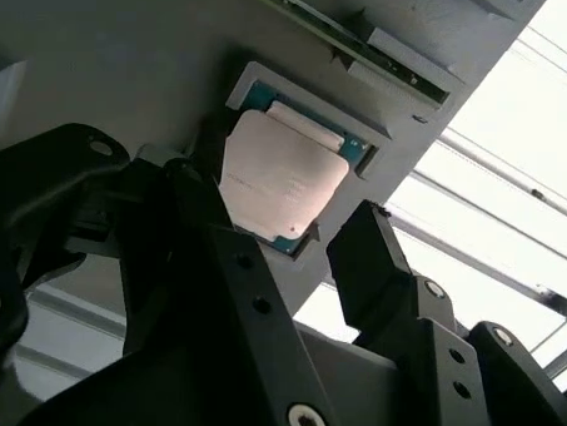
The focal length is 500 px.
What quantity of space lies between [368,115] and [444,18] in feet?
0.130

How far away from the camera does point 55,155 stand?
9.3cm

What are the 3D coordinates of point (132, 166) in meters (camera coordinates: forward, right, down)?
(0.111, -0.035, -0.011)

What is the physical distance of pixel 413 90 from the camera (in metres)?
0.149

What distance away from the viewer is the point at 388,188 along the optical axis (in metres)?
0.195

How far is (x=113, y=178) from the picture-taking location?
102 millimetres

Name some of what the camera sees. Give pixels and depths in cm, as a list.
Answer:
- cpu (282, 179): 17.5 cm

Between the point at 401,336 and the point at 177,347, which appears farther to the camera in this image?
the point at 401,336

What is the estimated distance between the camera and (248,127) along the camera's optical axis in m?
0.166

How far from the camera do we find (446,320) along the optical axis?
113 millimetres

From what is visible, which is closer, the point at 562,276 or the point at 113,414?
the point at 113,414

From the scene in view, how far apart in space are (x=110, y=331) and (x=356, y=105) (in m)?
0.159

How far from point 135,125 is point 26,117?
0.132 feet

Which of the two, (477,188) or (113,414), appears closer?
(113,414)

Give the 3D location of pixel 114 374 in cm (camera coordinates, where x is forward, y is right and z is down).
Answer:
(6.6, -2.3, 2.2)

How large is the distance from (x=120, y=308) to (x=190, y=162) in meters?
0.130

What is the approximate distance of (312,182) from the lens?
0.176 m

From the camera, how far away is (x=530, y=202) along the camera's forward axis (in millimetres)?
209
